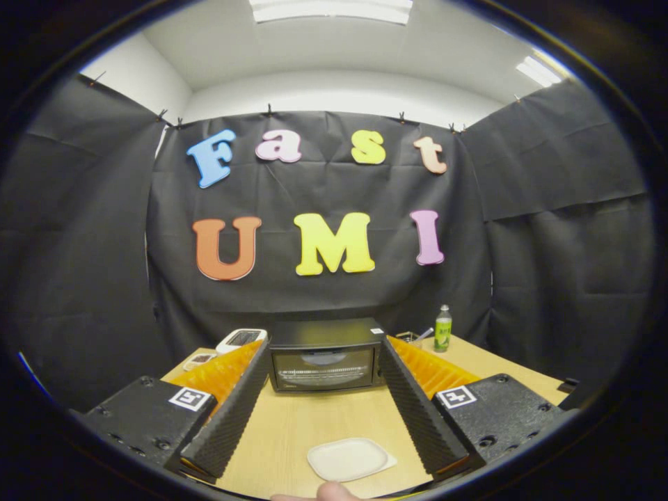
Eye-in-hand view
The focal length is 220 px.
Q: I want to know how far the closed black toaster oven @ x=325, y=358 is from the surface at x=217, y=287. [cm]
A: 59.8 centimeters
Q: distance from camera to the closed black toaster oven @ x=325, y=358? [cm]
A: 49.6 centimeters
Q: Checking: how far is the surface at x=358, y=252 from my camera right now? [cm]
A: 98.3 centimeters
